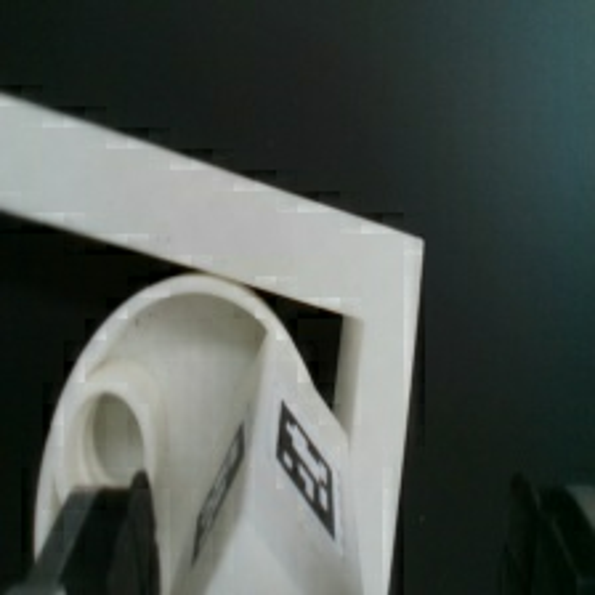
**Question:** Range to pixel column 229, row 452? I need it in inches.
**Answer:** About 4.3 in

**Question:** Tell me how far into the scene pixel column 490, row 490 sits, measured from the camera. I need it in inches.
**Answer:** About 7.6 in

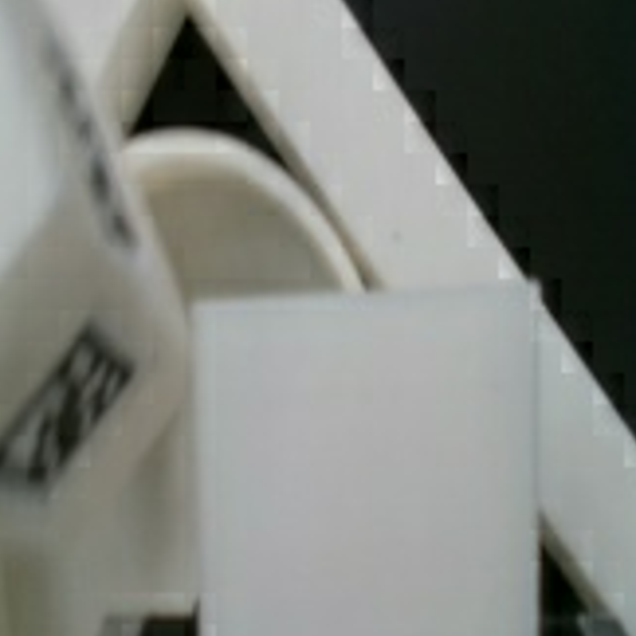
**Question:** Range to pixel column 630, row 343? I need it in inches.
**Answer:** About 6.6 in

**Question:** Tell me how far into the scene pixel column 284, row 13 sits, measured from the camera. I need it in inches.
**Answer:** About 5.3 in

